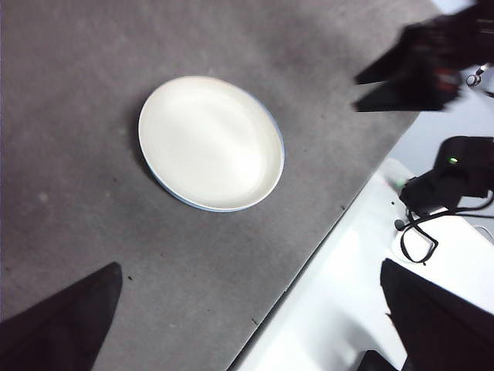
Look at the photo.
**What's the approach-axis offset to the blue plate seen at (173, 192) from the fingertips? Use centimetres.**
30.6 centimeters

**Robot, how far forward along the gripper's pointing direction is the white plate seen at (210, 143) from your fingertips? Use centimetres.**
38.5 centimeters

**Need to know: does aligning with the white plate seen at (210, 143) require a leftward move of the jaws?**
yep

**How far should you strafe to line up with the blue plate seen at (173, 192)? Use centimetres.**
10.2 centimeters to the left

